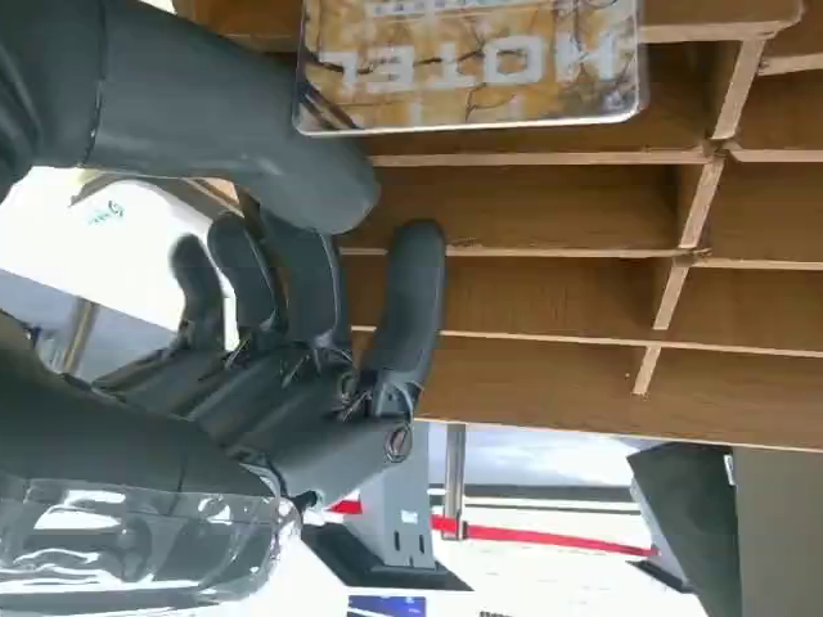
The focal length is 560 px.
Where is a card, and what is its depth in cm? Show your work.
Position in the image: (467, 64)
Edges: (297, 68), (643, 68)
Apparent size = 643 - 297 = 346 px
Actual size ~ 5.8 cm
Distance = focal length * actual size / apparent size = 560 * 5.8 / 346 = 9.4 cm
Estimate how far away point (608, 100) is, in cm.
8.6
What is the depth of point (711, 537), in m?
0.670
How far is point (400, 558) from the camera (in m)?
1.440
